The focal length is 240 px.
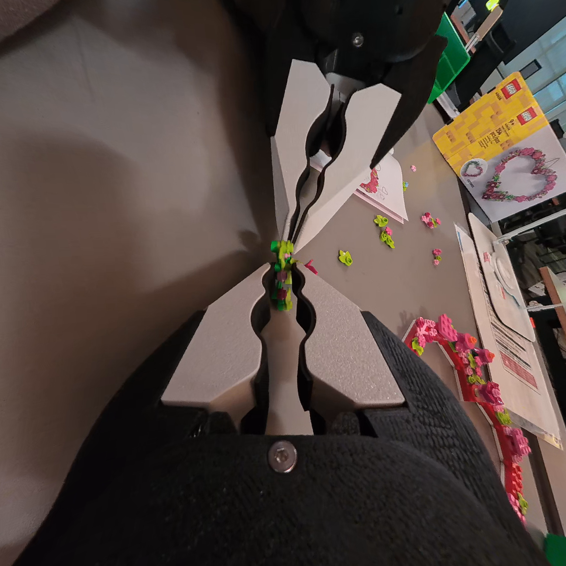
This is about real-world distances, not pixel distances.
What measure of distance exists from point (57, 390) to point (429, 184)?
1.642 feet

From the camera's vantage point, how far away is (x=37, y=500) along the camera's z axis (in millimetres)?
82

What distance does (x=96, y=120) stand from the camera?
0.451ft

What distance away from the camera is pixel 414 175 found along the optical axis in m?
0.384

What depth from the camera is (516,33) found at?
4.183 metres

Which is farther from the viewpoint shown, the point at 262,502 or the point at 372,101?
the point at 372,101

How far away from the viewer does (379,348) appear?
0.259ft

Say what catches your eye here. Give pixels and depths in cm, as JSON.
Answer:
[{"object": "open booklet", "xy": [387, 190], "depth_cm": 30.6}, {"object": "yellow box", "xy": [498, 137], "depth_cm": 45.6}]

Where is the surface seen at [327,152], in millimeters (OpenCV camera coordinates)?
(37, -108, 206)

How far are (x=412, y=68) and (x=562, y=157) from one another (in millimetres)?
545

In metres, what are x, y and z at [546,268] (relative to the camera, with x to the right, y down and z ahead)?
(1.432, -0.076, 1.323)

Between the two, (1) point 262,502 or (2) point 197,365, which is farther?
(2) point 197,365

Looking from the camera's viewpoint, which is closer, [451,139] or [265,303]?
[265,303]

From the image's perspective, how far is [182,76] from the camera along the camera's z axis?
0.184 metres

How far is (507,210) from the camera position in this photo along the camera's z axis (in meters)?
0.531

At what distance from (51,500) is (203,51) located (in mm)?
293

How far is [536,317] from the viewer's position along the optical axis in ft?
4.338

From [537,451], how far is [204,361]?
0.456 m
